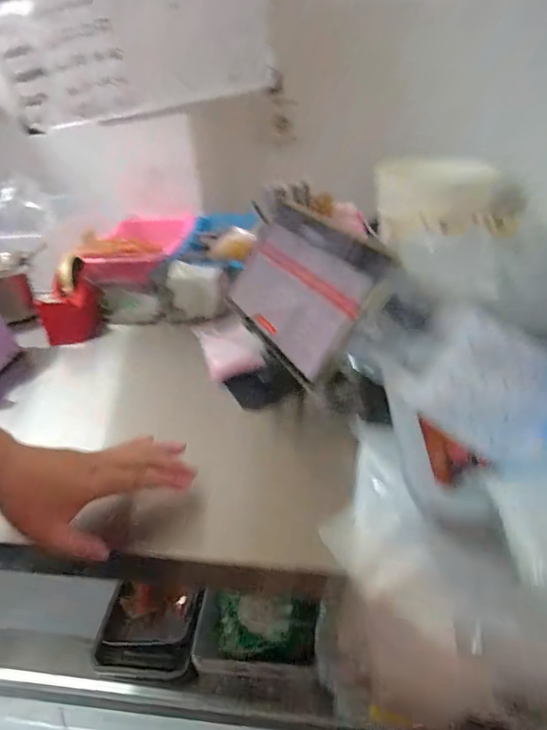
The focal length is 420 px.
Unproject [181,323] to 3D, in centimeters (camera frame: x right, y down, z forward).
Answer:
(-15.9, -7.1, 71.4)

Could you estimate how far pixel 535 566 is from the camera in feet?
1.092

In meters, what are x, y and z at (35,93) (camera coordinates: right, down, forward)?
(-0.546, -0.622, 0.955)

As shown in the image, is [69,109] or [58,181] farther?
[58,181]

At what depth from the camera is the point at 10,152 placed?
1114 mm

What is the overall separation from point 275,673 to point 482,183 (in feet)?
3.062

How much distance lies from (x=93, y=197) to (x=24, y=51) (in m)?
0.320

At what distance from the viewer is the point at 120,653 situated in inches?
33.52

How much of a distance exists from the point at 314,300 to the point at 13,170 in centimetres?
110.2

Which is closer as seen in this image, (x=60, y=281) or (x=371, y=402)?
(x=371, y=402)

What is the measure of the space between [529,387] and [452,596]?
0.617ft

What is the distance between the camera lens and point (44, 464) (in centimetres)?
37.7

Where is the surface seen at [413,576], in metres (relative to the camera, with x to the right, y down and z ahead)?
(0.122, 0.185, 0.364)

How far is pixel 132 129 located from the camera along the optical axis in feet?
3.144

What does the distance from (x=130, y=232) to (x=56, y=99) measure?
0.322 m

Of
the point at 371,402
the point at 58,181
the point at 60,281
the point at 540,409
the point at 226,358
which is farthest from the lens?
the point at 58,181

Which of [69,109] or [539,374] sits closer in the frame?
[539,374]

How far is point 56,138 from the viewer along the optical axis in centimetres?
102.1

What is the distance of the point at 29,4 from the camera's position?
2.760ft

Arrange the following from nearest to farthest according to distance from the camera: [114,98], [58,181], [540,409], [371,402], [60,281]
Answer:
[540,409] → [371,402] → [60,281] → [114,98] → [58,181]

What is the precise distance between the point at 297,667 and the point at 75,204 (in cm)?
119.7

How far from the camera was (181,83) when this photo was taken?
113.7 centimetres

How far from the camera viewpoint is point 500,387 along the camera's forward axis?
0.348m
